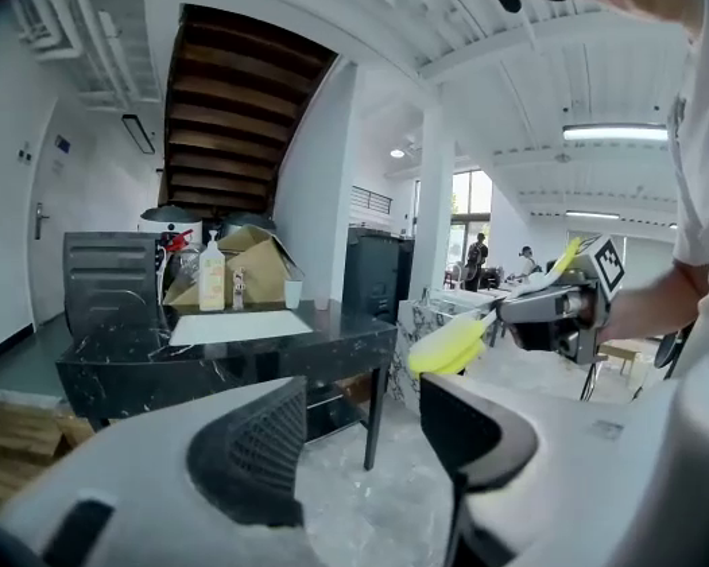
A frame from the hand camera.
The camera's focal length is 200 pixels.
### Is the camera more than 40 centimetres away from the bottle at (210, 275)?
Yes

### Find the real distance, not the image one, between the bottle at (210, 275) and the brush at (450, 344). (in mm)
842 millimetres

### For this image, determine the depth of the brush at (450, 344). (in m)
0.196 metres

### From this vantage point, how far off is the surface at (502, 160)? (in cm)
242.9 centimetres

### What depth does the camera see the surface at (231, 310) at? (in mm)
777 millimetres

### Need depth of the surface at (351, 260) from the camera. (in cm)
163.4 centimetres

